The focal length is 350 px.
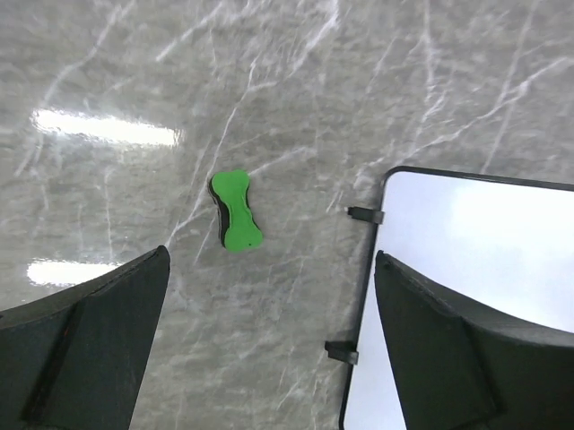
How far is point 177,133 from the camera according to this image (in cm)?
31.5

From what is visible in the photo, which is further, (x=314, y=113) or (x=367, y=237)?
(x=367, y=237)

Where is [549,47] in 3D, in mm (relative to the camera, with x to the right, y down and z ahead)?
(331, -213, 436)

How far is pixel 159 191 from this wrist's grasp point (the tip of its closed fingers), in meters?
0.20

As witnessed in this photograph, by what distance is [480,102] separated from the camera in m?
0.41

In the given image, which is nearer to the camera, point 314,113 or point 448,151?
point 314,113

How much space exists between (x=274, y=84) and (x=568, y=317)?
12.80 inches

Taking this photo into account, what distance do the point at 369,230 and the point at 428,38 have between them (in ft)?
0.73

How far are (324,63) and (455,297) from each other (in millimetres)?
310

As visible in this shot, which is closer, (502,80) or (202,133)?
(202,133)

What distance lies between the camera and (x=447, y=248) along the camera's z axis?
0.32m

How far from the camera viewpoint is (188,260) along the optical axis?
0.33 m

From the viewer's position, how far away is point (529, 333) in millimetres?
69

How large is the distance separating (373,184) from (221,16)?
22.2cm

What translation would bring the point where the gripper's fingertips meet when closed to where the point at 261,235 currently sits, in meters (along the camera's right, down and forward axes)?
(-0.017, -0.001, 0.181)

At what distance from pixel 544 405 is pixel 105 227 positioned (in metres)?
0.32

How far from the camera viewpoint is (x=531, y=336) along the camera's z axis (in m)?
0.07

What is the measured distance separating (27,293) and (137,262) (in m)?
0.24

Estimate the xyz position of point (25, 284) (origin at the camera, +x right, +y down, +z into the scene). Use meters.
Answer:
(-0.219, 0.056, 0.292)

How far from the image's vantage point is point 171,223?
32.2 centimetres

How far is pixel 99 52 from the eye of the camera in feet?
0.95

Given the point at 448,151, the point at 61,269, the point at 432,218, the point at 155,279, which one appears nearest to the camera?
the point at 155,279

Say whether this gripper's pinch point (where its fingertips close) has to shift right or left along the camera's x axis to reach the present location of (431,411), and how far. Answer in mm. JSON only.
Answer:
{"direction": "right", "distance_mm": 43}

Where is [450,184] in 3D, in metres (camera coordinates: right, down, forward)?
(0.157, -0.031, 0.332)

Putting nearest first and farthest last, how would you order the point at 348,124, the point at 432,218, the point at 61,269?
the point at 61,269, the point at 432,218, the point at 348,124

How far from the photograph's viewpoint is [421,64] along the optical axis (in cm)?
38.4

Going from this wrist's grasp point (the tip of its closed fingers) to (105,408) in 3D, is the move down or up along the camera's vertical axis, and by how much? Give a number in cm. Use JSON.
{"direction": "down", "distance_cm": 3.7}
